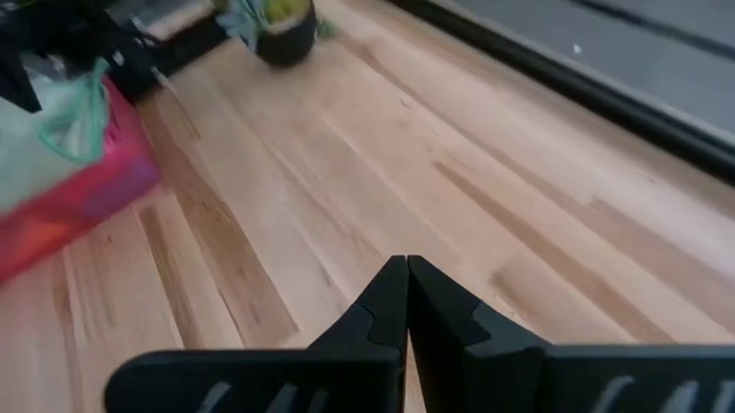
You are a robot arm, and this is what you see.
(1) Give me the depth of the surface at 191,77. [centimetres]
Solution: That's 53.2cm.
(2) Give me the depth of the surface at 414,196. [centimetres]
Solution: That's 33.7cm.
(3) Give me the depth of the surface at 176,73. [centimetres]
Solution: That's 54.7cm.
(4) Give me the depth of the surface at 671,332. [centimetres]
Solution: That's 23.8cm.
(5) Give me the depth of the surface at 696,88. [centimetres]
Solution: That's 32.8cm.
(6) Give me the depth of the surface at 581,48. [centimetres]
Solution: That's 38.2cm.
